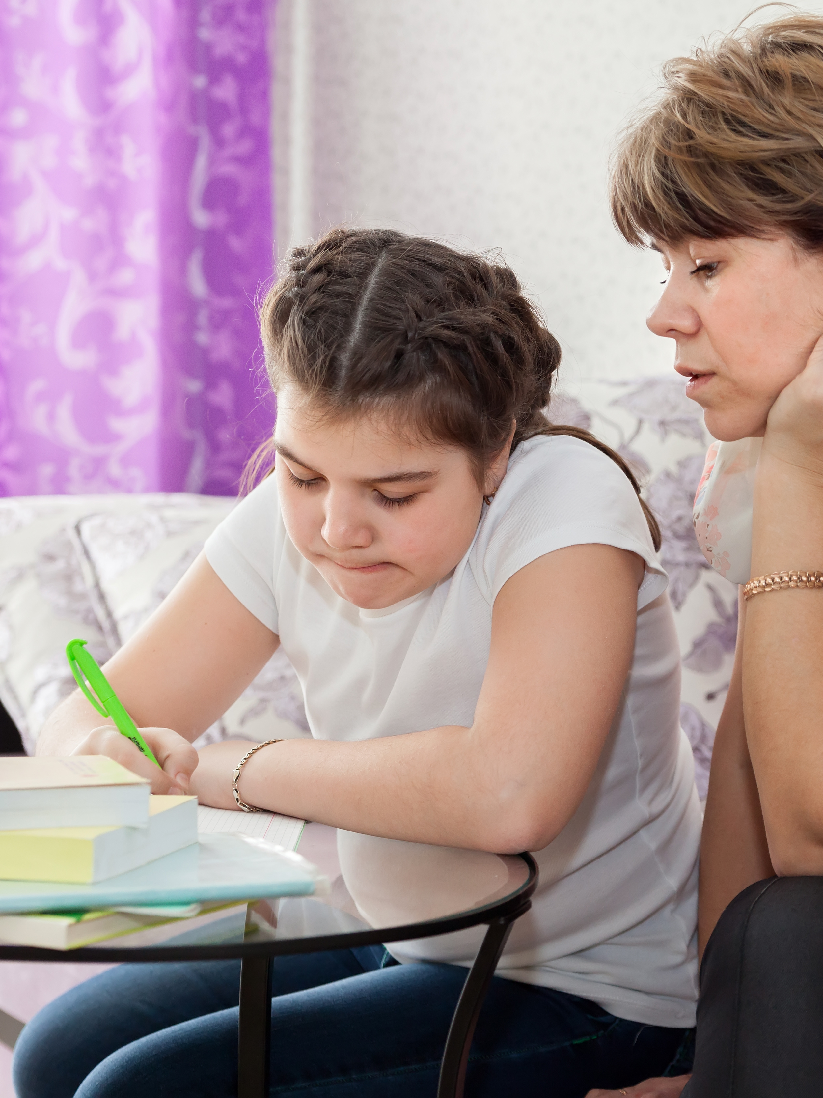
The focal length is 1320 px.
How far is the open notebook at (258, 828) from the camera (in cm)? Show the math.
Edges: (197, 814), (300, 834)
True size ≈ 7.6 cm
Apparent size = √((300 − 197)² + (834 − 814)²) = 105 px
Distance = focal length × true size ÷ apparent size = 1320 × 7.6 ÷ 105 = 95.5 cm
